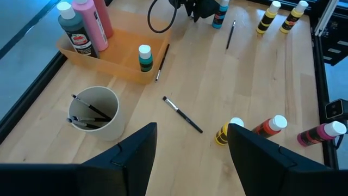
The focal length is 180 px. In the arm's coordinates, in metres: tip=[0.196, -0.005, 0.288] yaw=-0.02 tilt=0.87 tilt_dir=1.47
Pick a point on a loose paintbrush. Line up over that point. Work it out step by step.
Loose paintbrush: at (183, 115)
Spot straight below the gripper: (166, 179)
Error right in the picture ≈ 0.038 m
Error up in the picture ≈ 0.146 m
Picture right, in the arm's axes = (cos(yaw), sin(yaw)) = (cos(-0.02), sin(-0.02)) = (1.000, -0.020)
Picture up, in the arm's axes = (-sin(yaw), cos(yaw)) = (0.020, 1.000)
Move = error right · picture right + error up · picture up = 0.038 · (1.000, -0.020) + 0.146 · (0.020, 1.000) = (0.041, 0.145) m
New position = tip + move = (0.196, -0.005) + (0.041, 0.145) = (0.237, 0.140) m
Length of the move = √(0.041² + 0.145²) = 0.151 m
Lined up before moving (within 0.02 m)? 0.151 ≥ 0.02, so no
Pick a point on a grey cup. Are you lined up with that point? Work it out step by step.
Grey cup: at (93, 114)
Spot straight below the gripper: (166, 179)
Error right in the picture ≈ -0.152 m
Error up in the picture ≈ 0.111 m
Picture right, in the arm's axes = (cos(yaw), sin(yaw)) = (cos(-0.02), sin(-0.02)) = (1.000, -0.020)
Picture up, in the arm's axes = (-sin(yaw), cos(yaw)) = (0.020, 1.000)
Move = error right · picture right + error up · picture up = -0.152 · (1.000, -0.020) + 0.111 · (0.020, 1.000) = (-0.150, 0.114) m
New position = tip + move = (0.196, -0.005) + (-0.150, 0.114) = (0.046, 0.109) m
Length of the move = √((-0.150)² + 0.114²) = 0.188 m
Lined up (within 0.02 m)? 0.188 ≥ 0.02, so no
